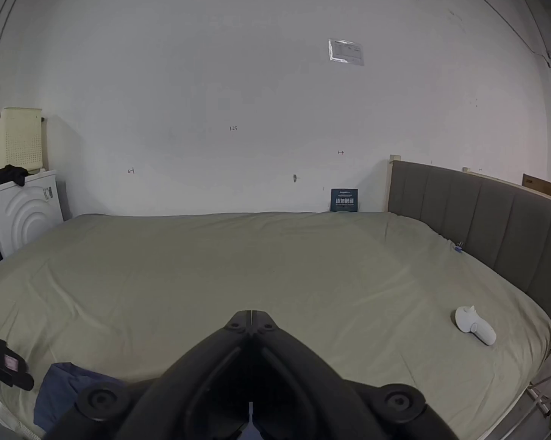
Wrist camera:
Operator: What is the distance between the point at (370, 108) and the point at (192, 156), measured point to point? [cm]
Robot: 108.6 centimeters.
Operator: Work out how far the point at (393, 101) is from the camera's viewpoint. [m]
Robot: 1.102 meters.
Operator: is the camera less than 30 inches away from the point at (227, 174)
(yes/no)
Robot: No.
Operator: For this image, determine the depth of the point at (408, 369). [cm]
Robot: 27.7 centimeters.
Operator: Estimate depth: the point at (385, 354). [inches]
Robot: 12.6 inches.
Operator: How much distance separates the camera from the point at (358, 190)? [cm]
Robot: 125.7 centimeters.
